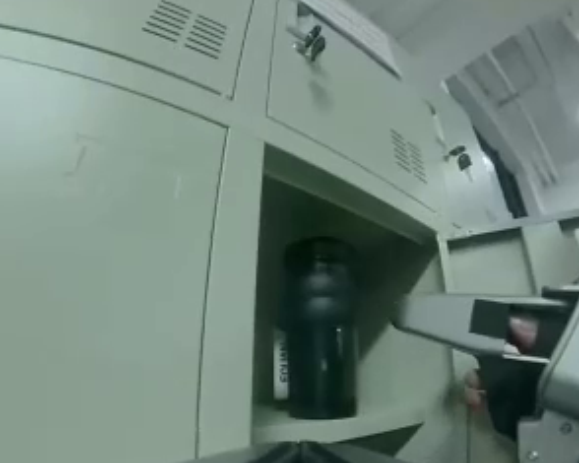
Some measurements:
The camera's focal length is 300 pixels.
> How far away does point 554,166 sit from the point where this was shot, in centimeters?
548.9 centimeters
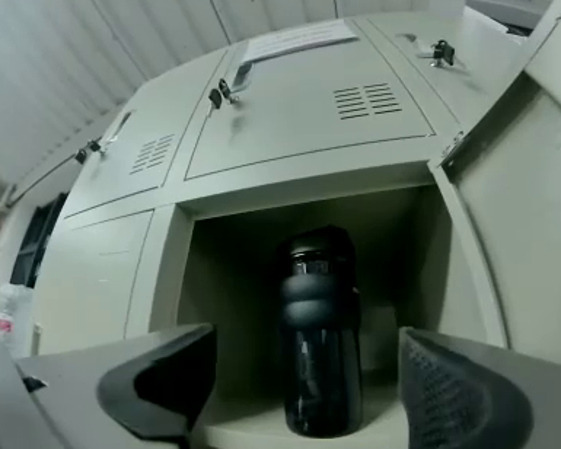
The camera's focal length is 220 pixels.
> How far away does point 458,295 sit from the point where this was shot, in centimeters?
16.7 centimeters
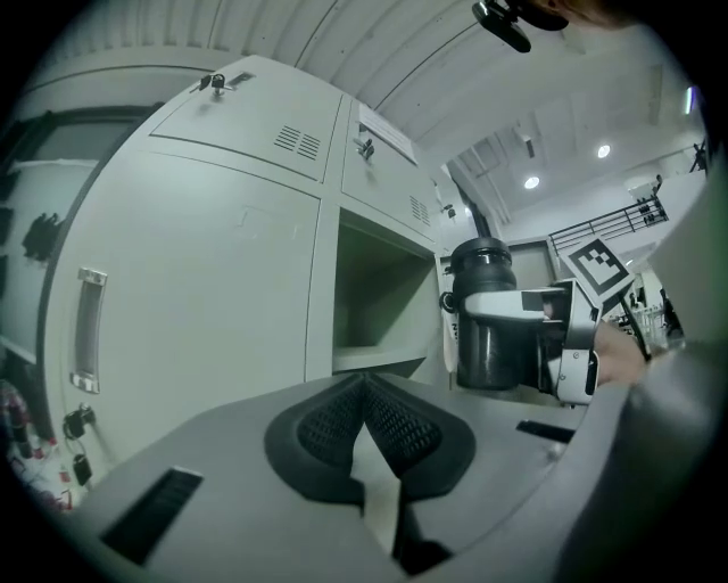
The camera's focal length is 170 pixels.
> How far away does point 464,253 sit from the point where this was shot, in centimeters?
19.8 centimeters
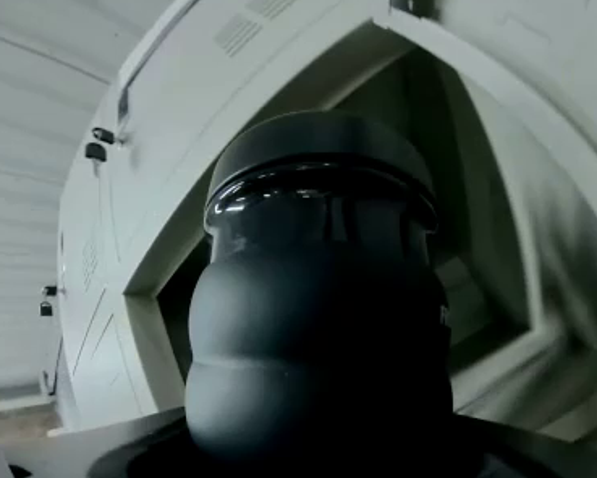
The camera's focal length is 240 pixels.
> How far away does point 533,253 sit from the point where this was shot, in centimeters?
14.3 centimeters
